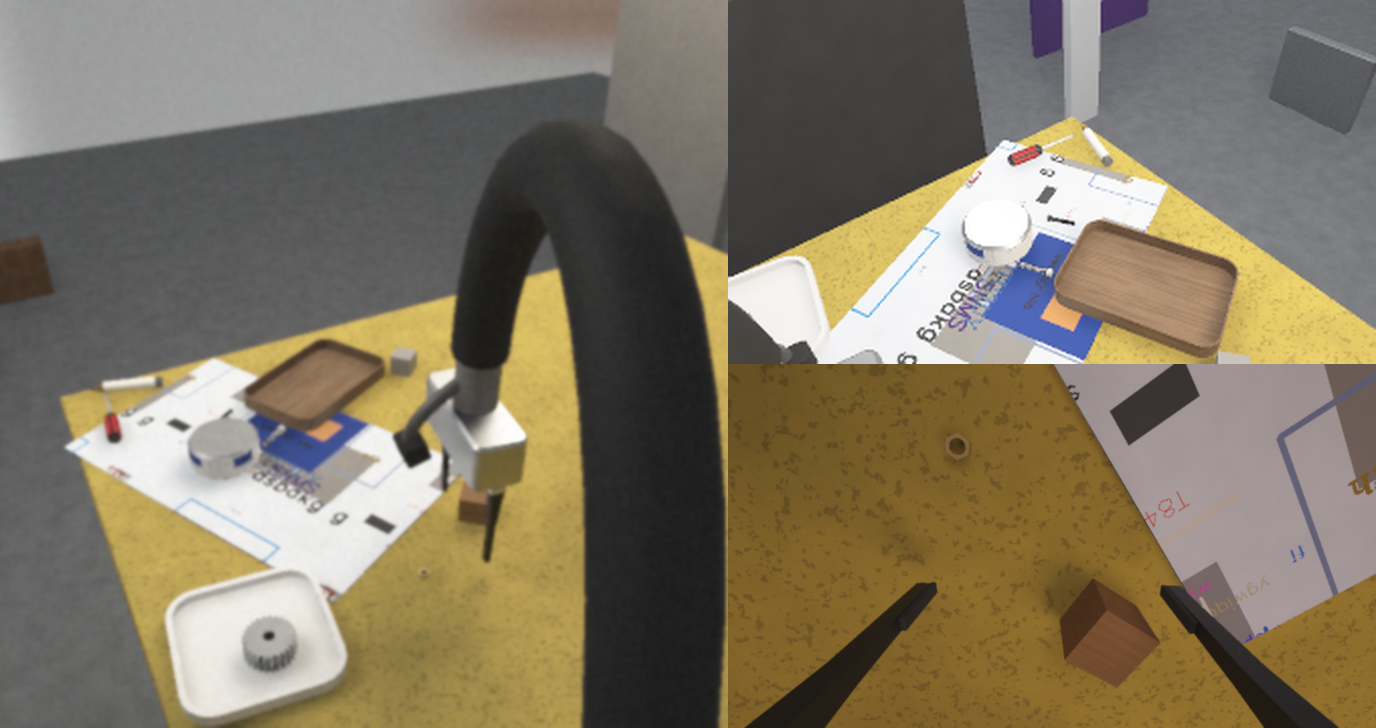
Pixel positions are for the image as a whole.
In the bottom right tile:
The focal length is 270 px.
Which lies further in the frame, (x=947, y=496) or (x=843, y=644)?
(x=843, y=644)

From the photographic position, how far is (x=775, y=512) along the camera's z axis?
0.406ft

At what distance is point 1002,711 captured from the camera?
170 millimetres

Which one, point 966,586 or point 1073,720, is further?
point 1073,720

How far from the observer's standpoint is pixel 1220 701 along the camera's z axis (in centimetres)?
17.6

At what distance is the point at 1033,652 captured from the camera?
0.156 metres

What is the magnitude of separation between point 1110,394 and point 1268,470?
83 mm

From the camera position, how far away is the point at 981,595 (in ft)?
0.468

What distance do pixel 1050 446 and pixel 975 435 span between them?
0.033 metres

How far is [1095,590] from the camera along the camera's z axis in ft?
0.433

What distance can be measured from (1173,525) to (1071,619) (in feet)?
0.228

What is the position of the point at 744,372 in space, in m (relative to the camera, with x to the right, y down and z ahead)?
(-0.122, -0.069, 0.106)

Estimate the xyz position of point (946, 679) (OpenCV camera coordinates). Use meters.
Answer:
(-0.063, 0.080, 0.160)

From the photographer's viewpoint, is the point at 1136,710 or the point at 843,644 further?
the point at 1136,710

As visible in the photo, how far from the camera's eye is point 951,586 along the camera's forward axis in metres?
0.140

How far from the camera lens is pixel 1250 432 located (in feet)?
0.392

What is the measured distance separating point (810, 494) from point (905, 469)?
4.5 centimetres
